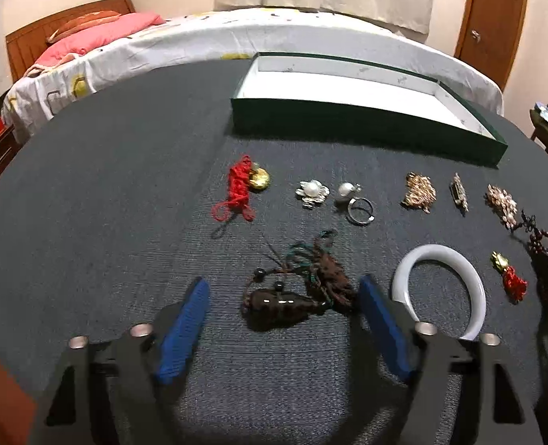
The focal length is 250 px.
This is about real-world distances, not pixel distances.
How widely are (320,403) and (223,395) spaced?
0.145 feet

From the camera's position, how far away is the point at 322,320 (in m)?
0.12

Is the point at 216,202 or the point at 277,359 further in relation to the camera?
the point at 216,202

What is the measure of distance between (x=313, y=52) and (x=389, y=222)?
1.759 ft

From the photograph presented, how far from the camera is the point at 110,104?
313 millimetres

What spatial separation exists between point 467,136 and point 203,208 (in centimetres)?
27.1

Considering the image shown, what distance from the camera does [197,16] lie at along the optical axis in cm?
112.2

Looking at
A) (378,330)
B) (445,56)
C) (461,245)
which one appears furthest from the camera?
(445,56)

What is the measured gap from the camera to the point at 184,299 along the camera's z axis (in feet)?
0.30

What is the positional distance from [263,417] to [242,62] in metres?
0.57

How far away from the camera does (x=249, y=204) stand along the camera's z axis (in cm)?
16.3

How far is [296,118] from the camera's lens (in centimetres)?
20.4

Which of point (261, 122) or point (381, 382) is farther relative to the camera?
point (261, 122)

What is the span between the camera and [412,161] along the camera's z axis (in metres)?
0.20

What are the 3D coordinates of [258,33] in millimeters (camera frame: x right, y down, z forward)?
(-43, -469, 474)

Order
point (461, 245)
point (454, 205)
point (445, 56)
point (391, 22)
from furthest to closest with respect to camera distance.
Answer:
point (391, 22)
point (445, 56)
point (454, 205)
point (461, 245)

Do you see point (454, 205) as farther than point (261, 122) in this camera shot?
No

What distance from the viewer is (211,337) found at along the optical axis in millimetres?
109

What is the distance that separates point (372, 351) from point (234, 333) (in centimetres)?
6.9

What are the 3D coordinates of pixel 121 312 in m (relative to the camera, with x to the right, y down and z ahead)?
(-0.087, 0.051, 0.112)

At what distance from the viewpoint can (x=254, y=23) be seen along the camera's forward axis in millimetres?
467

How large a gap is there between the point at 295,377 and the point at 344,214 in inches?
4.16

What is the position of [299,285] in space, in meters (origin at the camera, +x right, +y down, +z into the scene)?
(0.014, 0.034, 0.128)
